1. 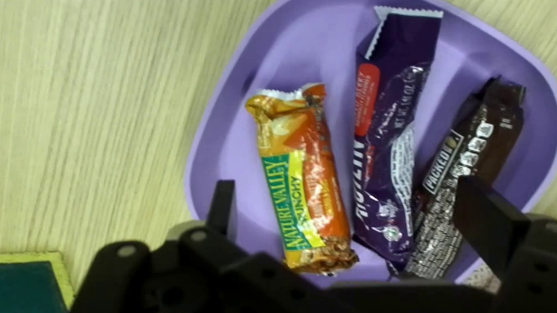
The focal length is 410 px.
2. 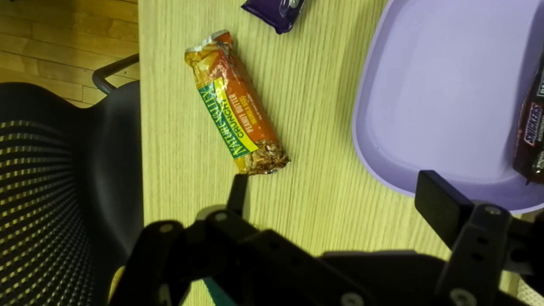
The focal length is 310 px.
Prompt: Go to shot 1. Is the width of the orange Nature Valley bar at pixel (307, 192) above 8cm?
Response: no

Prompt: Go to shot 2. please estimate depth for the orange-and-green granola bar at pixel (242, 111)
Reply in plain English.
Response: Measured from the camera, the orange-and-green granola bar at pixel (242, 111) is 25.4cm away.

